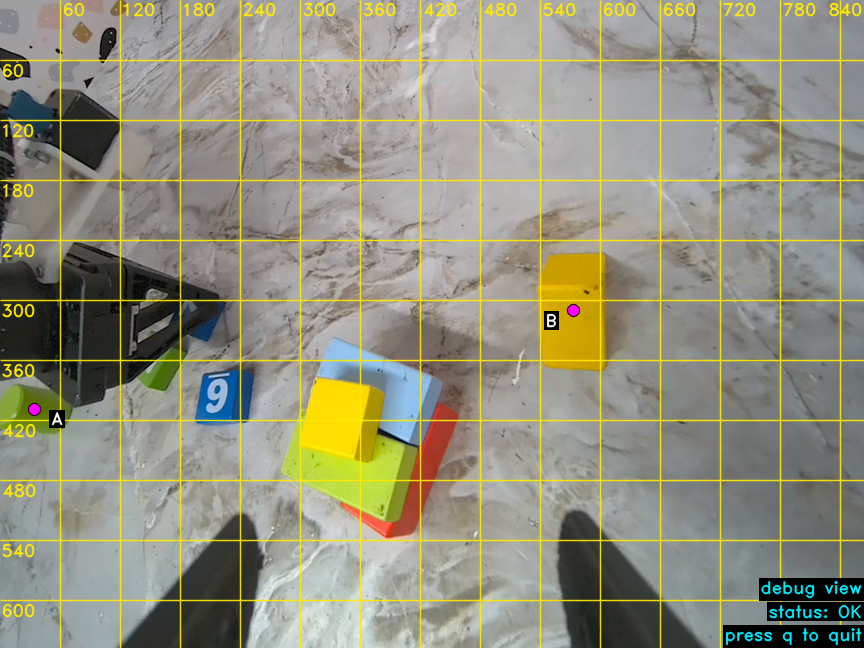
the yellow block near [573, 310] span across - 3.0 cm
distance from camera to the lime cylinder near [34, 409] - 34.4 cm
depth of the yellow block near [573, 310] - 21.7 cm
